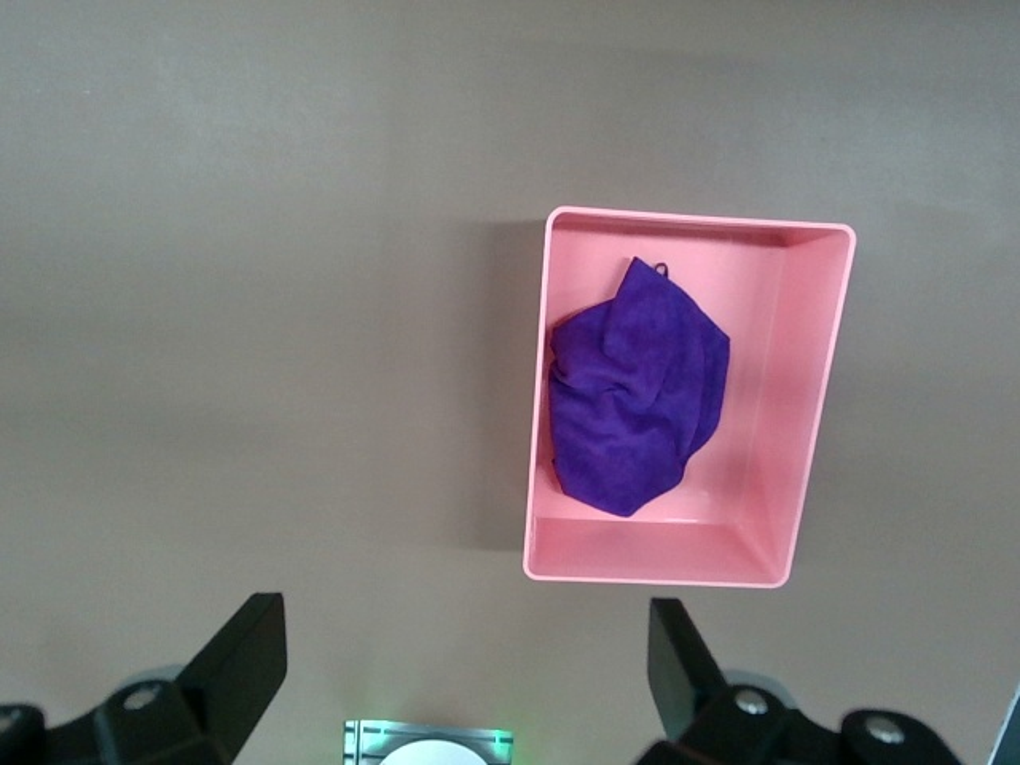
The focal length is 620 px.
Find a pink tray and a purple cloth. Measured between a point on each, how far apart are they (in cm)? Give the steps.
Pink tray: pixel (767, 279), depth: about 58.2 cm
Purple cloth: pixel (643, 359), depth: about 57.6 cm
Gap in the image plane: about 14.2 cm
Depth gap = 58.2 - 57.6 = 0.6 cm
Distance = sqrt(gap in the image plane^2 + depth gap^2) = sqrt(14.2^2 + 0.6^2) = 14.2 cm
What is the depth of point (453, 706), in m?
0.708
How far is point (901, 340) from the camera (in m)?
0.599
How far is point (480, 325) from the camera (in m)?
0.589
